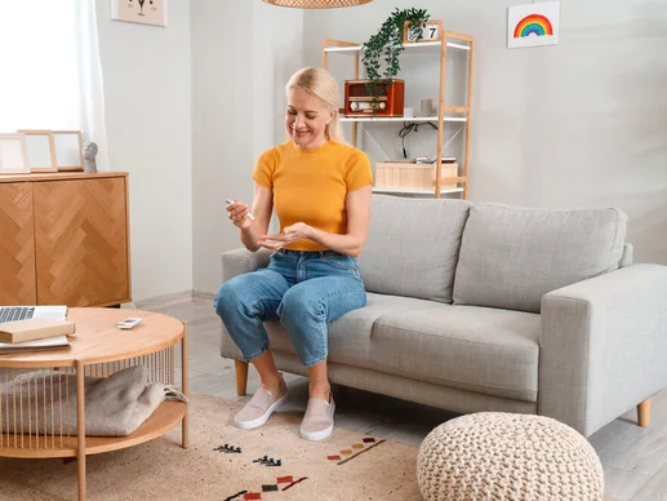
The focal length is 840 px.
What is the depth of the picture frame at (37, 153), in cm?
417.2
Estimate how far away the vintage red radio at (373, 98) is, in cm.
464.8
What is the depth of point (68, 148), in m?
4.383
